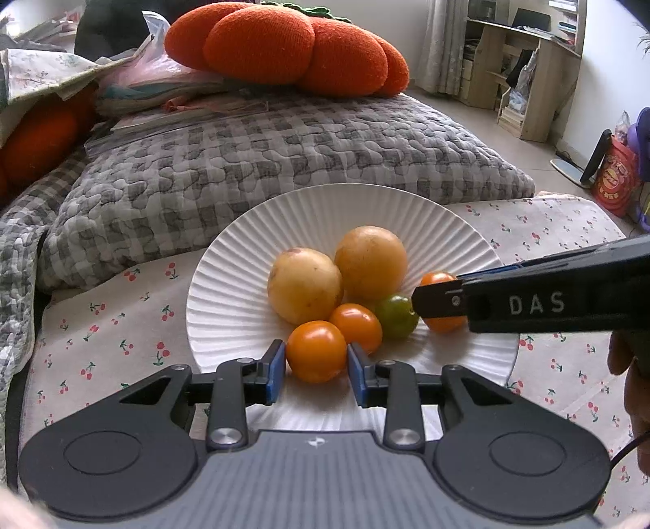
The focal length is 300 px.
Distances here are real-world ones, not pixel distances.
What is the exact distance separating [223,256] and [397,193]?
150mm

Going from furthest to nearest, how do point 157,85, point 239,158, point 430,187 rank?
point 157,85
point 430,187
point 239,158

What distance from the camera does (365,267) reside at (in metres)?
0.191

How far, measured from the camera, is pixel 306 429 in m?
0.130

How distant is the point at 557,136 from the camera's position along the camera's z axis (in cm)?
133.7

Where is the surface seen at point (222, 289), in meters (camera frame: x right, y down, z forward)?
(-0.061, 0.008, 0.191)

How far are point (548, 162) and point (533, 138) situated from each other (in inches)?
11.56

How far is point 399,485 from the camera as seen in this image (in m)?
0.044

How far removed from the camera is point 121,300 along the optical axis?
0.731 ft

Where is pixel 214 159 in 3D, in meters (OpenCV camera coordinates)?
(-0.092, -0.108, 0.251)

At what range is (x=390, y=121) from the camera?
0.981 ft

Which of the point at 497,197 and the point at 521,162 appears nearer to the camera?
the point at 497,197

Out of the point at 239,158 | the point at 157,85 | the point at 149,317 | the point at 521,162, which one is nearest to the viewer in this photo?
the point at 149,317

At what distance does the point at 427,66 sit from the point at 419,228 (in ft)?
7.073

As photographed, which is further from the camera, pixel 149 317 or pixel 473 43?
pixel 473 43

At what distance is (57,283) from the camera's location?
0.220 metres

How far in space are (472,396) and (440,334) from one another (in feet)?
0.342

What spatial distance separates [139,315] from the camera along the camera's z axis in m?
0.214

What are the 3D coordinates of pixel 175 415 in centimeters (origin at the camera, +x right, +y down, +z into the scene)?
(-3.8, 3.7, 6.9)

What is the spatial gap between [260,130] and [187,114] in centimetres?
12.4

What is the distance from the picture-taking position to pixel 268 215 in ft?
0.765

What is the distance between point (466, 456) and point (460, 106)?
2349 millimetres

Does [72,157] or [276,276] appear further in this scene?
[72,157]
